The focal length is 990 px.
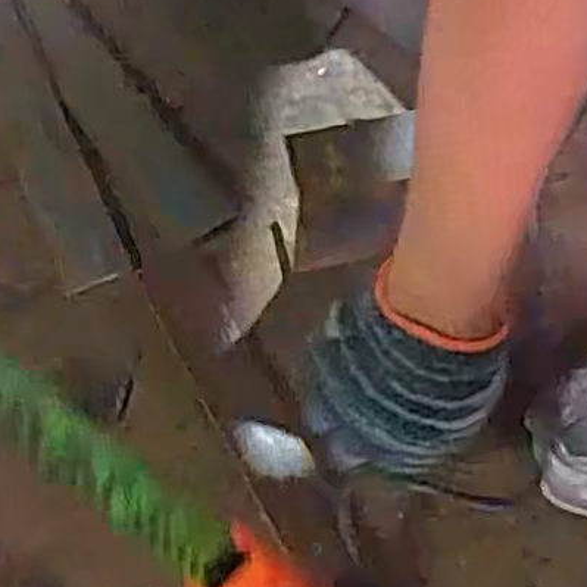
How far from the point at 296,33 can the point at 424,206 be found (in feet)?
1.22

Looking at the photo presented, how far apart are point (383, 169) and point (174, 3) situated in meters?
0.25

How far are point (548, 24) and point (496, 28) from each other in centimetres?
1.7

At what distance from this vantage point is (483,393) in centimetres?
46.6

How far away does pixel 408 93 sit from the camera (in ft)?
2.37

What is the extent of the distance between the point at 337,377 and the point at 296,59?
332 mm

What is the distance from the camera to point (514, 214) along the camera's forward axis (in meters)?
0.40

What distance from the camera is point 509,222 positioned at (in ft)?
1.31

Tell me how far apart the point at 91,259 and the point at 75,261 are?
10mm

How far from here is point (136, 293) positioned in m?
0.64

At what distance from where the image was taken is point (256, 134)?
70.3cm

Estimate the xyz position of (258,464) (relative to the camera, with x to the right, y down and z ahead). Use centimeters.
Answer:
(-2.1, 10.2, 58.9)

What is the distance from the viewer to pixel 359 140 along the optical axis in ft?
1.92

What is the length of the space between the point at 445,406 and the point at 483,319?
0.06 m

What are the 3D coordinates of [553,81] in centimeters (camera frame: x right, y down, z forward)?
(9.1, -7.4, 35.7)

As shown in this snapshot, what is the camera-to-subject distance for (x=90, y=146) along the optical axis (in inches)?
26.81

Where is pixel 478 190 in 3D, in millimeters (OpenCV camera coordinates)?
(72, -40, 394)

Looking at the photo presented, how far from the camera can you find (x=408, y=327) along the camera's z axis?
0.44 meters

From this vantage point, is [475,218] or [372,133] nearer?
[475,218]
